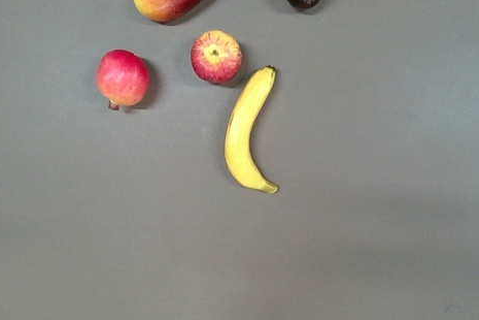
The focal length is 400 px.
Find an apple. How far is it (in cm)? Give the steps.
Pixel: (216, 57)
Opposite edges: (216, 30), (216, 83)
Apparent size = 83 − 30 = 53 px
Actual size ≈ 7.1 cm
Distance = focal length × actual size / apparent size = 400 × 7.1 / 53 = 53.6 cm
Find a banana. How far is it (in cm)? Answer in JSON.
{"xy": [242, 166], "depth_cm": 61.2}
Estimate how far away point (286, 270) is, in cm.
67.1
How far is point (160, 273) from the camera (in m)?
0.687
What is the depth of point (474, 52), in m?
0.593
